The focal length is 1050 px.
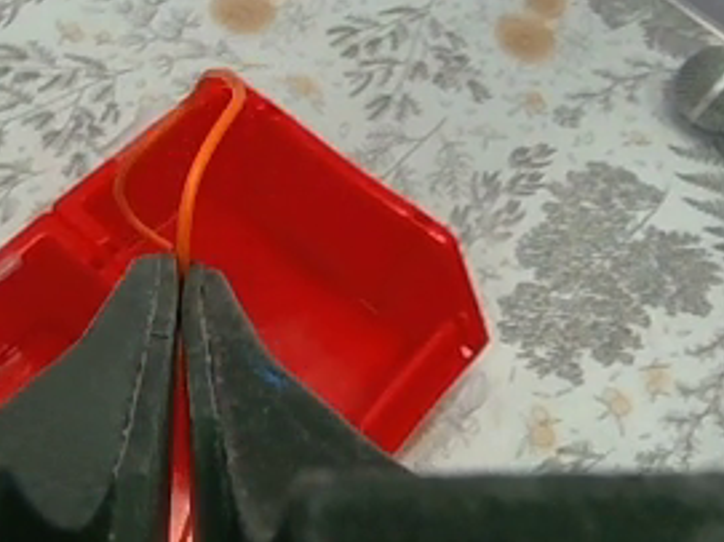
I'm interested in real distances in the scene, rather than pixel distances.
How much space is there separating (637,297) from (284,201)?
0.202 m

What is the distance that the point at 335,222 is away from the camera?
1.716 ft

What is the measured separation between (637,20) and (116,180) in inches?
16.00

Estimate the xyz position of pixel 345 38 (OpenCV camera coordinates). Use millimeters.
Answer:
(-10, -144, 646)

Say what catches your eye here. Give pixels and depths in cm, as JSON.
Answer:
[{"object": "red tray", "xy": [386, 273], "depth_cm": 52.5}]

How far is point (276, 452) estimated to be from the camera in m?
0.083

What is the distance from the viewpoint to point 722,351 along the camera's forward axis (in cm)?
59.5

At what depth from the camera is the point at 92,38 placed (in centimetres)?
59.8

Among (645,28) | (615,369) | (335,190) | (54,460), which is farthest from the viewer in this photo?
(645,28)

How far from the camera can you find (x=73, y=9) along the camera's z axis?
23.89 inches

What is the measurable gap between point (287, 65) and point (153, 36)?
0.270 ft

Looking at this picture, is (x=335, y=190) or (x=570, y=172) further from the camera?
(x=570, y=172)

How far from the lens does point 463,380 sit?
0.546m

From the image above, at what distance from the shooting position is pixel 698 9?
0.770 metres

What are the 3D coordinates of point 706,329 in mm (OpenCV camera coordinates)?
(181, 29, 600)

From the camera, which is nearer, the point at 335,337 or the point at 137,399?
the point at 137,399

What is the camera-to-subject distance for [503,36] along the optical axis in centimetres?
67.9

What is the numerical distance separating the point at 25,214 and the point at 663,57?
16.61 inches
